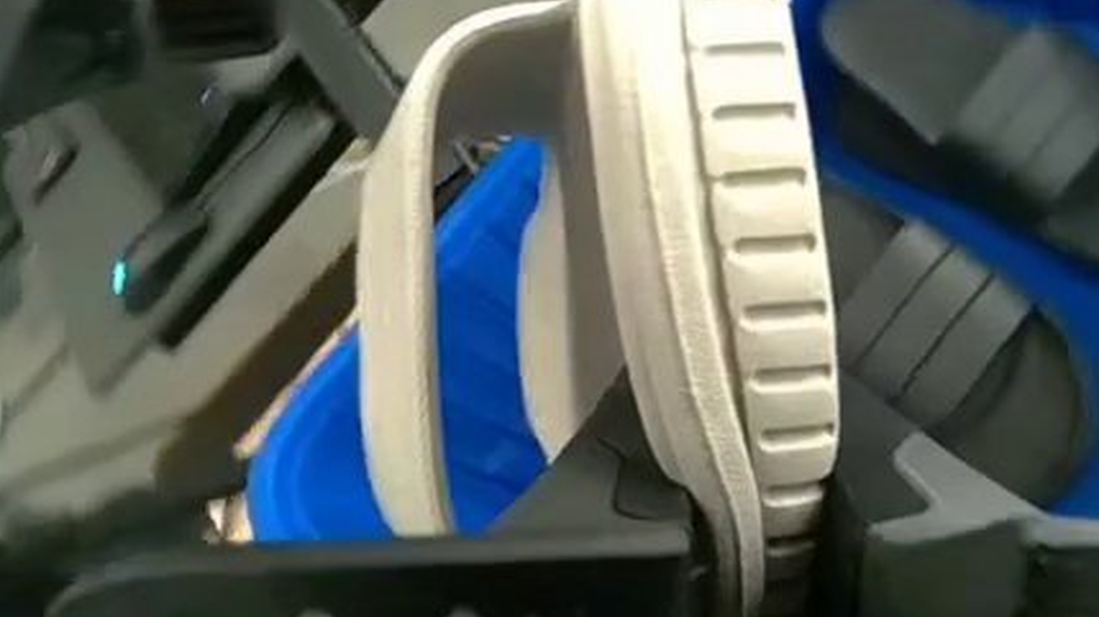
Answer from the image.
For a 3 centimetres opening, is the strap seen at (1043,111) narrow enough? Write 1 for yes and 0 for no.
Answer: 0
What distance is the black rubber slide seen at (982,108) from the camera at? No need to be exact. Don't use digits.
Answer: forty-two centimetres
